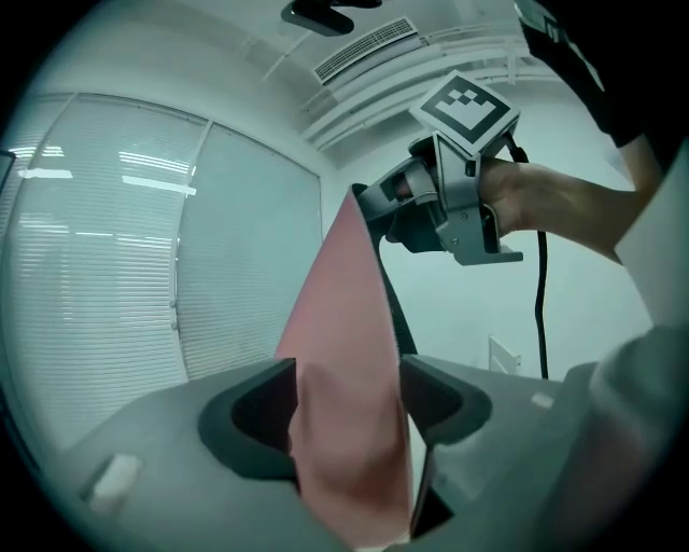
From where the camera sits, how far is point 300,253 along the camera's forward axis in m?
1.259

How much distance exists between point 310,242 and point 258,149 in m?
0.881

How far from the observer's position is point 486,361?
84.8 cm

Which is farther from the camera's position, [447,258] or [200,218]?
[447,258]

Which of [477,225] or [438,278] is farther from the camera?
[438,278]

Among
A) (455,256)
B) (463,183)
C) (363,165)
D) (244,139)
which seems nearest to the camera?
(463,183)

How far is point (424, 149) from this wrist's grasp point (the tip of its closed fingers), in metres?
0.179

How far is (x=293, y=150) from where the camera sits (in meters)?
1.269

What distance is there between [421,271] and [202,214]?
4.923ft

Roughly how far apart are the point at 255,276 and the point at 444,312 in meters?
1.317

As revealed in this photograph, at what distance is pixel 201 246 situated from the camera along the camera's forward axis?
697 millimetres

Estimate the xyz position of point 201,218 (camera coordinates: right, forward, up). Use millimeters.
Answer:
(-801, 698, 323)

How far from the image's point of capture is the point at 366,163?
152.1 cm

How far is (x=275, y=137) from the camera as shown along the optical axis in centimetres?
110.9

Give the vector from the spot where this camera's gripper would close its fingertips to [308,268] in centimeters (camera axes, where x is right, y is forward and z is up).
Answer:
(-31.3, 119.0, 11.4)

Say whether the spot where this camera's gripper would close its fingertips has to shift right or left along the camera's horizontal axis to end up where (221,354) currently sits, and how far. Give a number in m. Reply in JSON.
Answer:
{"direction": "left", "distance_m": 0.684}

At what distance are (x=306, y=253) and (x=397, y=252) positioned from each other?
2.480ft

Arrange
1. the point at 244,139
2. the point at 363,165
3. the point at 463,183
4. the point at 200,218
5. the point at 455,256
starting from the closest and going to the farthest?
the point at 463,183 → the point at 455,256 → the point at 200,218 → the point at 244,139 → the point at 363,165

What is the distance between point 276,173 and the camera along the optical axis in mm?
1124

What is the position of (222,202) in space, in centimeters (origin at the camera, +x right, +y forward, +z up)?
(-75.0, 79.4, 45.2)

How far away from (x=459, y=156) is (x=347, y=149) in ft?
7.135

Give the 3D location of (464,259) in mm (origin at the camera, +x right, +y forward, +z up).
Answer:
(115, 137, 17)

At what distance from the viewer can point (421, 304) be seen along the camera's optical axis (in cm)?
116.8

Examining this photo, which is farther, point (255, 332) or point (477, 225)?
point (255, 332)

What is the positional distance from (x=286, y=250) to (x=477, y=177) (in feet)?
3.937

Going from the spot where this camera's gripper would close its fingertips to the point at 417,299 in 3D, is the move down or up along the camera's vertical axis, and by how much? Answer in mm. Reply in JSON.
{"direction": "down", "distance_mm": 123}

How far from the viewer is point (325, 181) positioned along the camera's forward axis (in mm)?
1572
